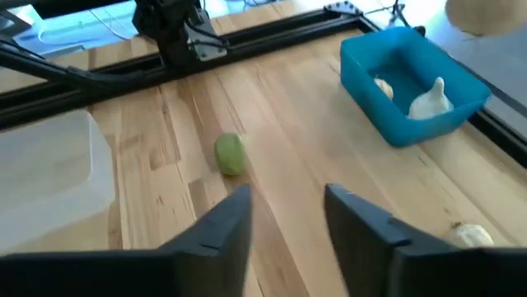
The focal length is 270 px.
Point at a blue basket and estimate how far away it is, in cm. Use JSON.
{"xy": [412, 91], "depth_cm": 42.8}
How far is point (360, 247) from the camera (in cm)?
7.4
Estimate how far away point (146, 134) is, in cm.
40.8
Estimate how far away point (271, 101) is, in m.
0.436
